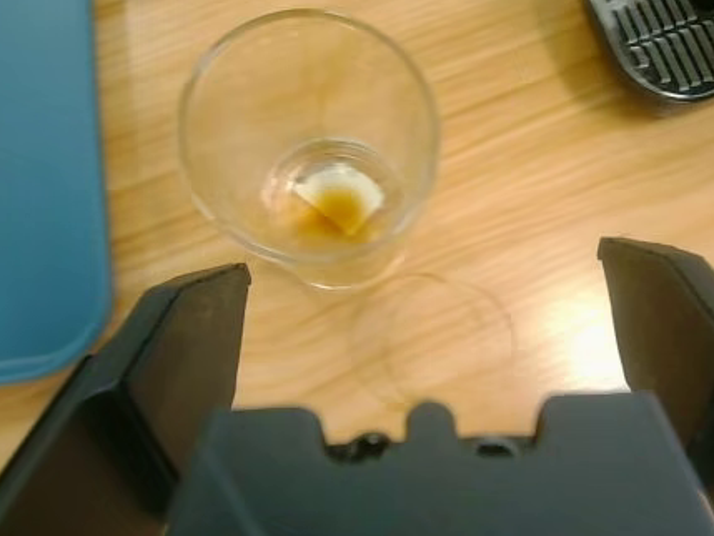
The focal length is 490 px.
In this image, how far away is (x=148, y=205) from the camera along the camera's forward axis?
0.221 meters

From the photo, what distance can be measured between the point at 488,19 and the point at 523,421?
0.596 feet

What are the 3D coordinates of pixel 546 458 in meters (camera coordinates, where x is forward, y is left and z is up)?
(0.048, -0.020, -0.020)

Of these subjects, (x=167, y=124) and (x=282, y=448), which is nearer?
(x=282, y=448)

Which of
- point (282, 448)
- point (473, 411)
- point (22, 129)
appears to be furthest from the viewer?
point (22, 129)

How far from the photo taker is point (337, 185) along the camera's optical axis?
21.8cm

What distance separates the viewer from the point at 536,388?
0.662 ft

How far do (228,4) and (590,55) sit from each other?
0.539 feet

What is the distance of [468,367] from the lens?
0.205m

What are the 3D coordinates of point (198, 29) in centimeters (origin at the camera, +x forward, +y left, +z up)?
(23.3, 6.8, 10.4)

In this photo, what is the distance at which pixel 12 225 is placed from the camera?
220 millimetres

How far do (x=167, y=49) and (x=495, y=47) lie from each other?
0.474 ft

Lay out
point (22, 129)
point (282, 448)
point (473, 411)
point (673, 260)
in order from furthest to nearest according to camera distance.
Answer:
point (22, 129) > point (473, 411) > point (673, 260) > point (282, 448)

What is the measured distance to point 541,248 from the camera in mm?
211

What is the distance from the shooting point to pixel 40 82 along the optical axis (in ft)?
0.752

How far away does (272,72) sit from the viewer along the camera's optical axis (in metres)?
0.170

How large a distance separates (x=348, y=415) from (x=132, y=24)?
7.60 inches

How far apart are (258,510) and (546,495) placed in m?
0.028

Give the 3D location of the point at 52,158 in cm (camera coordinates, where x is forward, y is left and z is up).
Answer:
(22.4, 12.5, 4.5)

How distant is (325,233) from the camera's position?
0.214 m

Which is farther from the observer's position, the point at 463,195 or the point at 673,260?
the point at 463,195

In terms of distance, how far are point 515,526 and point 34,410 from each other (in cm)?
22.2

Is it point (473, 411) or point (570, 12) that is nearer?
point (473, 411)
